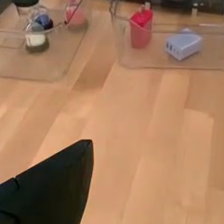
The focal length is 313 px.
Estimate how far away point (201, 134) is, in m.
0.458
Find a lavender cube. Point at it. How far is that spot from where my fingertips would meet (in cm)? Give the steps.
Where the fingertips would meet: pixel (173, 154), depth ≈ 11.0 cm
Lavender cube: pixel (183, 46), depth ≈ 52.2 cm
Ahead = object depth - fingertip depth = 52.2 - 11.0 = 41.2 cm
Right of the fingertips ≈ 5.3 cm
Down from the fingertips ≈ -10.9 cm
Distance = √(ahead² + right² + down²) = √(41.2² + 5.3² + (-10.9)²) = 42.9 cm
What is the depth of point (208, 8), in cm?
68.5
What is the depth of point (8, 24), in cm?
64.0
